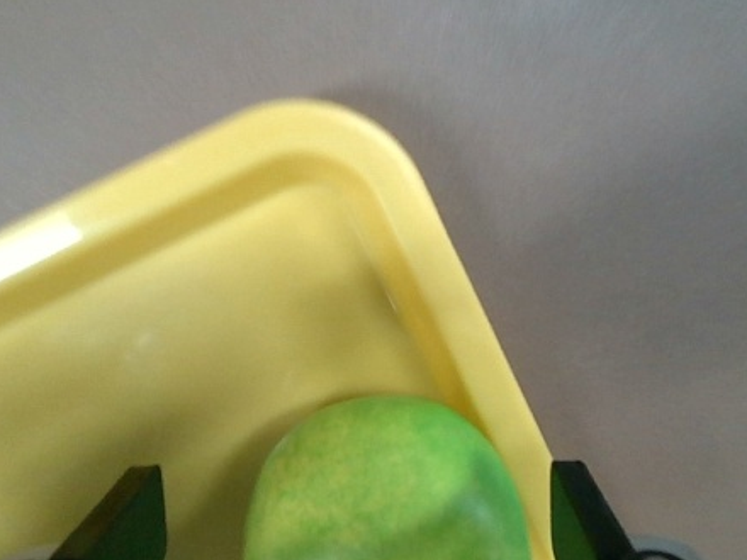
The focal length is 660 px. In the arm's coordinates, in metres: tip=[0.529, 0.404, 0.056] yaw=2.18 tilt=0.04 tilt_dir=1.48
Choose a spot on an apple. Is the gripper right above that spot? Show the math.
Apple: pixel (382, 518)
Where the gripper would land: (358, 471)
Offset right in the image: about 0.006 m
Offset up in the image: about -0.008 m
Image right, in the arm's axes = (cos(yaw), sin(yaw)) = (cos(2.18), sin(2.18)) = (-0.572, 0.820)
Image up, in the arm's axes = (-sin(yaw), cos(yaw)) = (-0.820, -0.572)
Move = offset right * image right + offset up * image up = 0.006 * (-0.572, 0.820) + (-0.008) * (-0.820, -0.572) = (0.003, 0.009) m
New position = tip + move = (0.529, 0.404) + (0.003, 0.009) = (0.532, 0.413) m
Distance to move = sqrt(0.003^2 + 0.009^2) = 0.009 m
Lined up (within 0.02 m)? 0.009 < 0.02, so yes
